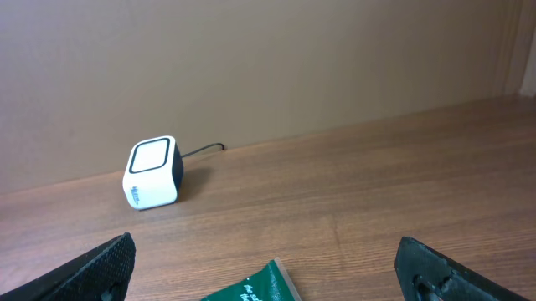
[request] Distance from the jaw tips to the white barcode scanner at <155, 167> along the approach axis, in inches? No need to be exact.
[reply] 14 in in the pointing direction.
[request] Relative to my fingertips, how far to the side is the white barcode scanner at <155, 167>, in inches? No need to be exact.
[reply] Probably 8 in left.
